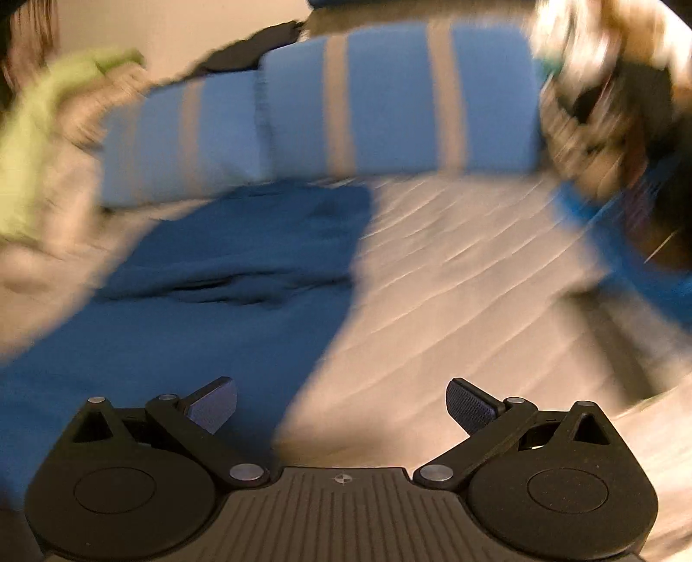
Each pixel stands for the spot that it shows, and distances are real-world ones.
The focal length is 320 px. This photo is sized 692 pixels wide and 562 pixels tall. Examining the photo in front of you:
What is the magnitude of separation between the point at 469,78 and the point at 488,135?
119 mm

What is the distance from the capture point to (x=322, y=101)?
555 mm

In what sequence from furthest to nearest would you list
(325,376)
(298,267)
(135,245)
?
(135,245) → (298,267) → (325,376)

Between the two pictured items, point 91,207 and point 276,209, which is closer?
point 276,209

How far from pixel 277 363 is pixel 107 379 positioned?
214 millimetres

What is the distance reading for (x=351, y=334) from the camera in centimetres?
31.6

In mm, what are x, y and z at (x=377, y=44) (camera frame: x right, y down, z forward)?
(68, -503, 479)

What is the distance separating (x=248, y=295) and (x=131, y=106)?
2.412 ft

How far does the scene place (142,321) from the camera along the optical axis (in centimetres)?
37.7

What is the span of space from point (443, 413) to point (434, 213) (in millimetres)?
311

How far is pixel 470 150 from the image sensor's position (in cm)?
52.4

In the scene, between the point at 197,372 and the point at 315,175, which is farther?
the point at 315,175

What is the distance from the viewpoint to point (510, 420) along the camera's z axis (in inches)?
3.00

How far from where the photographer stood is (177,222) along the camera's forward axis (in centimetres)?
58.8

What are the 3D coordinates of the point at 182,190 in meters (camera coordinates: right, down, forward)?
(-0.404, -0.292, 0.722)

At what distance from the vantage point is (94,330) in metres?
0.372

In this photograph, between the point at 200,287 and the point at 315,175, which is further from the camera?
the point at 315,175

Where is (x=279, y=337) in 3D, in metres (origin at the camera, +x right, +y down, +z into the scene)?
(-0.062, 0.031, 0.319)

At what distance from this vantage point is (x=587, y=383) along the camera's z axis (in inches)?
8.68

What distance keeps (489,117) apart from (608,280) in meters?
0.369

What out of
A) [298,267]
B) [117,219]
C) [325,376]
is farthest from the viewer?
[117,219]

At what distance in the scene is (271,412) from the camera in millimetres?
267

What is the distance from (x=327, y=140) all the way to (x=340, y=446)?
56.3 cm
